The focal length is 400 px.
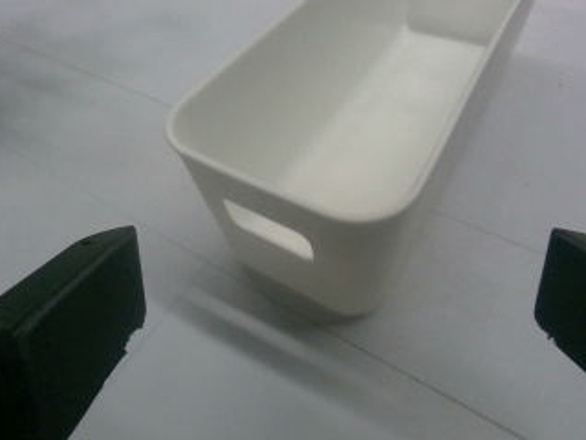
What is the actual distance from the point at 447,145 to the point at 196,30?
30.7cm

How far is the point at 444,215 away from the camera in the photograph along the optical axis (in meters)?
0.231

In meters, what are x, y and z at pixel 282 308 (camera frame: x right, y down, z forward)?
(-0.005, 0.046, 0.208)

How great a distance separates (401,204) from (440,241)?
4.60 inches

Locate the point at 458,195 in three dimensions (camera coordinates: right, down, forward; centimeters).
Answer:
(10.0, -1.5, 23.8)

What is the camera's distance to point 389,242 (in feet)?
0.437

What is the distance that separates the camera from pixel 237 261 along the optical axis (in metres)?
0.227

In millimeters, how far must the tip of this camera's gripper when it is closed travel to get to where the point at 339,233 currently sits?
14

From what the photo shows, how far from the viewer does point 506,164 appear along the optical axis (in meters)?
0.248

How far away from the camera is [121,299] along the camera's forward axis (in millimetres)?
79

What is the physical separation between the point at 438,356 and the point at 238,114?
0.149 meters

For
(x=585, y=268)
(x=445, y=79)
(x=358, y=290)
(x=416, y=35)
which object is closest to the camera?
(x=585, y=268)

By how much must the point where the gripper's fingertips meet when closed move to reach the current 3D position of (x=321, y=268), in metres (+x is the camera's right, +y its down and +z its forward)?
(0.000, 0.013, 0.046)

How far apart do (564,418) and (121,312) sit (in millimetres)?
188

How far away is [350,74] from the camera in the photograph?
279mm

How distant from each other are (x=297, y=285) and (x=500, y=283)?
107 millimetres

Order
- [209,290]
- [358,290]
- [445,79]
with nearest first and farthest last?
[358,290]
[209,290]
[445,79]

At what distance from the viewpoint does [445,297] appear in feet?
0.667

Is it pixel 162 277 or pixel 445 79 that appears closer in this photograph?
pixel 162 277

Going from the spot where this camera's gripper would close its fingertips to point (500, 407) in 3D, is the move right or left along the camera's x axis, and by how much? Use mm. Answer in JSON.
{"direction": "right", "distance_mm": 81}

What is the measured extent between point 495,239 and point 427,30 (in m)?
0.188

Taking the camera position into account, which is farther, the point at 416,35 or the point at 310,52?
the point at 416,35

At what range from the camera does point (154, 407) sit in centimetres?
18.6

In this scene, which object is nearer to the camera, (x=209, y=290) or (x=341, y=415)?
(x=341, y=415)

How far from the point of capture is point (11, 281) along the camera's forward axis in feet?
0.761

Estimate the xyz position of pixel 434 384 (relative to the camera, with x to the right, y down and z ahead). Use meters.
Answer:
(0.065, 0.075, 0.181)

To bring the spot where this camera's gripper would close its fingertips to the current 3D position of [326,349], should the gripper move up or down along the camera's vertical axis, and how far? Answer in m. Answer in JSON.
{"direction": "down", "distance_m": 0.057}
